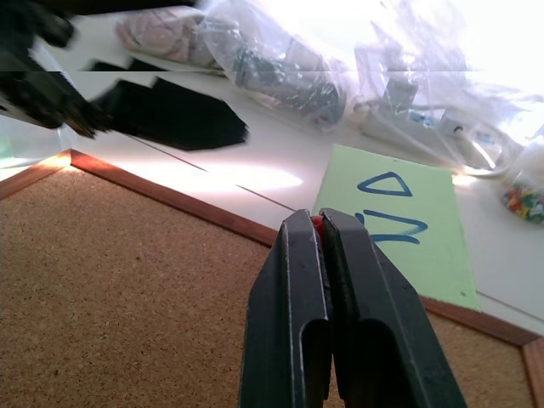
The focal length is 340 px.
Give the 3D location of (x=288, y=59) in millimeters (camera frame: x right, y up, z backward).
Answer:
(30, 208, -484)

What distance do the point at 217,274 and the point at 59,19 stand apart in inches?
6.21

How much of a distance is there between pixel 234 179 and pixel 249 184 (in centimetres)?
1.6

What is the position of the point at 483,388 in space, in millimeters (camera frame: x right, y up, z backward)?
(120, -103, -184)

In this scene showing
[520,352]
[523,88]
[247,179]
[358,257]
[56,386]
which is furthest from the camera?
[523,88]

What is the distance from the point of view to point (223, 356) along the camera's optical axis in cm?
17.4

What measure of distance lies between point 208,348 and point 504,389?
0.17m

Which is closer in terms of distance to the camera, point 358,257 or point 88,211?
point 358,257

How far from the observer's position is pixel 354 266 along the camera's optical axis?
0.217 ft

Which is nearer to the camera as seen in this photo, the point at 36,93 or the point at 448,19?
the point at 36,93

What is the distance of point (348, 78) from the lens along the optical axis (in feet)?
1.57

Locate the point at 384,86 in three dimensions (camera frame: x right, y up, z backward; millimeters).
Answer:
(154, 155, -440)

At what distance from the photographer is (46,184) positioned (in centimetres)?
25.7

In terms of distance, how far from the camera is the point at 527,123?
384 millimetres

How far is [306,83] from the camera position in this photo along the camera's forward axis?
467 mm

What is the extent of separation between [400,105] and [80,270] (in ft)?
1.33

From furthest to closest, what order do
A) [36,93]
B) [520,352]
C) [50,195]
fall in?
[50,195], [520,352], [36,93]

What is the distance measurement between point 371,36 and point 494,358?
0.41 metres

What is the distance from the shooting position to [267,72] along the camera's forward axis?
1.568 feet

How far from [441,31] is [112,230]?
0.44 m

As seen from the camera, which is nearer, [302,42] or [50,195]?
[50,195]

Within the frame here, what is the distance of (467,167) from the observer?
1.375ft

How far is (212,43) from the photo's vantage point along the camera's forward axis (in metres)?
0.52
